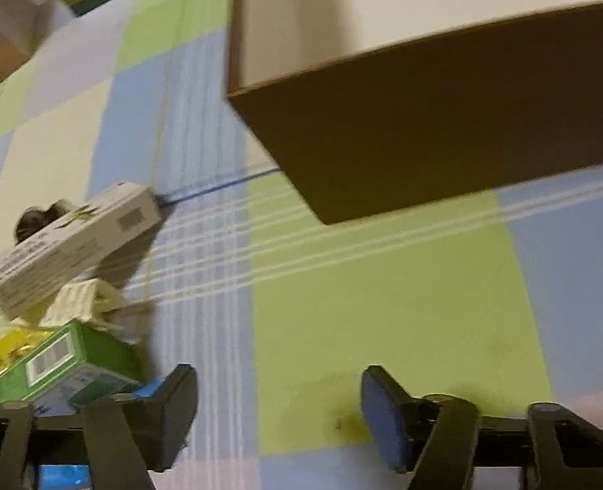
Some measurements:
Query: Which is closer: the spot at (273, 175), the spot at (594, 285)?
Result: spot at (594, 285)
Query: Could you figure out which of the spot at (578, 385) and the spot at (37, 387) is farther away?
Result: spot at (37, 387)
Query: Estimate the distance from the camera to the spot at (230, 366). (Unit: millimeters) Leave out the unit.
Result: 268
